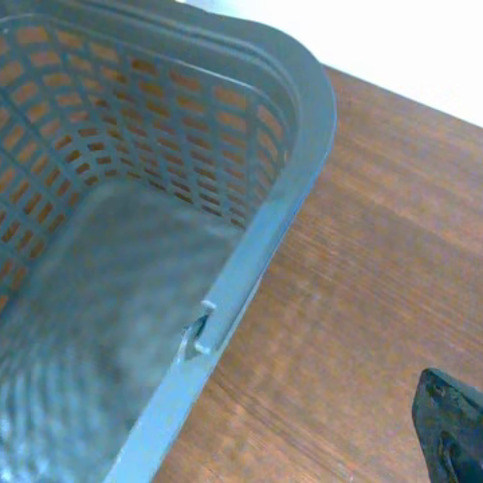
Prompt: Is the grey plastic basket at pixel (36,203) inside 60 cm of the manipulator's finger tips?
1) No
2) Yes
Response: 2) Yes

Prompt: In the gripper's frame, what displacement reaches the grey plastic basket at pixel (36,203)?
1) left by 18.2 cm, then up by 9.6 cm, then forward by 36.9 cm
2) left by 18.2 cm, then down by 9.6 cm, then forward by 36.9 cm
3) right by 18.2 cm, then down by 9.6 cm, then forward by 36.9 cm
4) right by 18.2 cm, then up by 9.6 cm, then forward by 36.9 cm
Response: 2) left by 18.2 cm, then down by 9.6 cm, then forward by 36.9 cm

